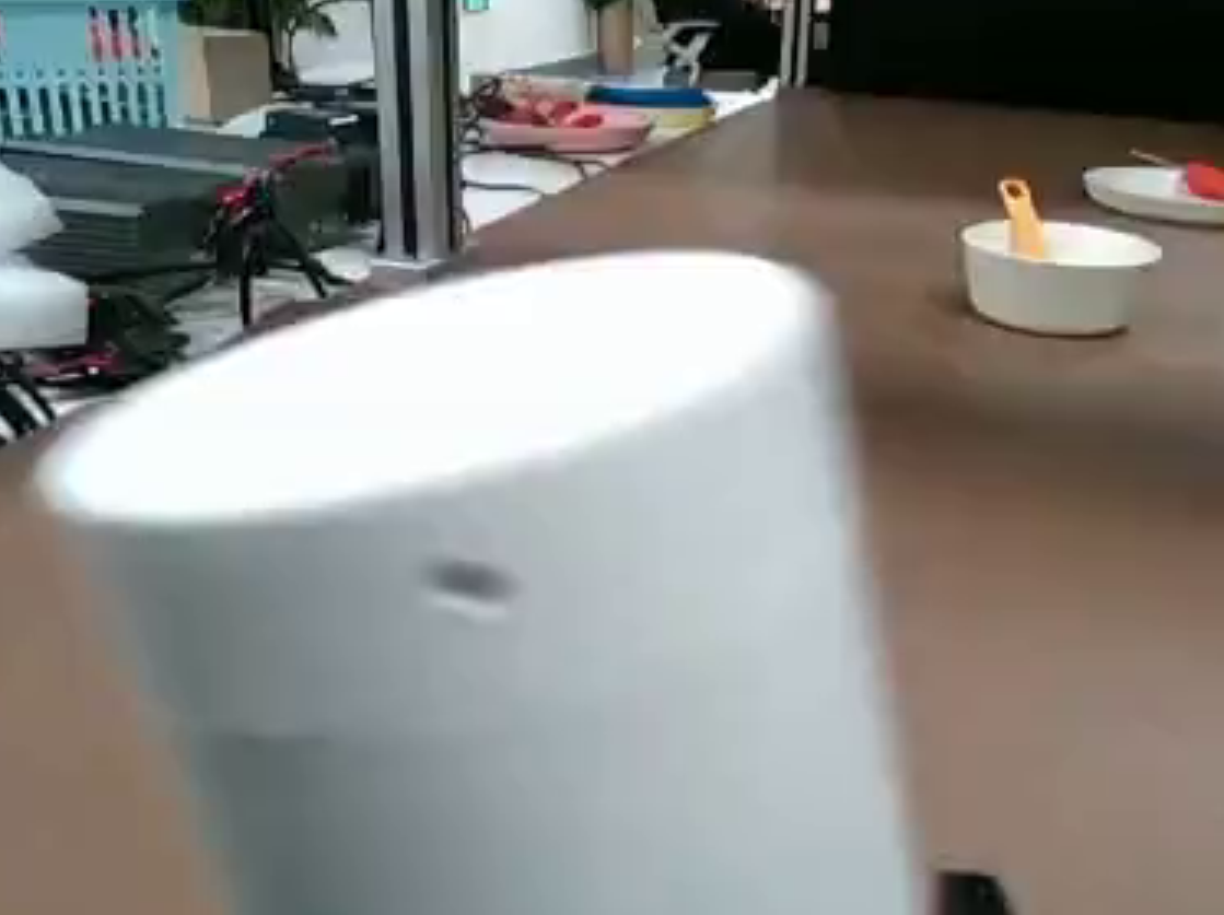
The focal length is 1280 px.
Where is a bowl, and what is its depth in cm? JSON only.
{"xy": [1068, 293], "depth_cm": 73.6}
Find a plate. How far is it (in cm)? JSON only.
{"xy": [1133, 188], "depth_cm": 113.8}
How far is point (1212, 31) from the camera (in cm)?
170.4
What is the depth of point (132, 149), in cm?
88.4
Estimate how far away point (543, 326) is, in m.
0.112
